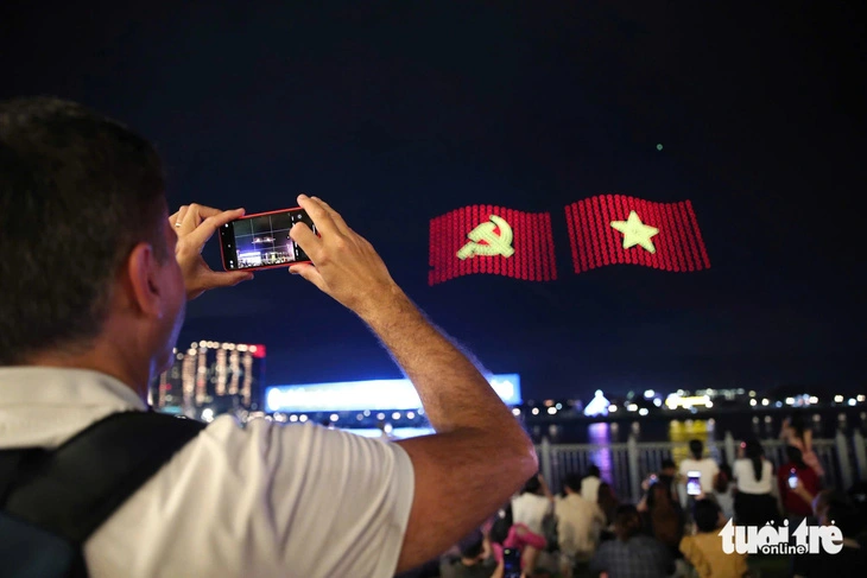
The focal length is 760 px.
1. What is the distance between the camera and the red phone case?
107.2 cm
2. How broad is the red phone case?
8.8 cm
3. Ignore everything else; how wide is the smartphone at (x=263, y=240)?
7.9 cm
4. What size is the smartphone at (x=263, y=240) along its longest edge?
14.0 cm
5. Estimate the distance from the camera to the smartphone at (x=263, y=240).
107.7 cm
6. Longest side of the red phone case — how long?
14.0 cm
